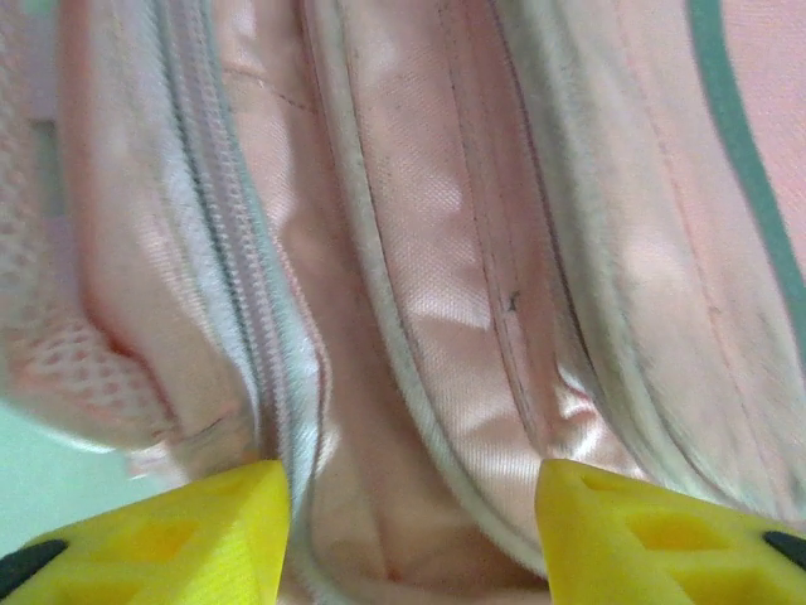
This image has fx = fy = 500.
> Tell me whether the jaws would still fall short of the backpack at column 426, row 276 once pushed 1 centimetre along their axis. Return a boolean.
true
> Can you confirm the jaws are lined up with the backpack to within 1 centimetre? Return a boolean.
false
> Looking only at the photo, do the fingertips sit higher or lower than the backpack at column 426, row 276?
lower
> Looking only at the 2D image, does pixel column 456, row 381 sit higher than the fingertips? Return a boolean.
true
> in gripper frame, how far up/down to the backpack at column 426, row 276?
0.032 m up
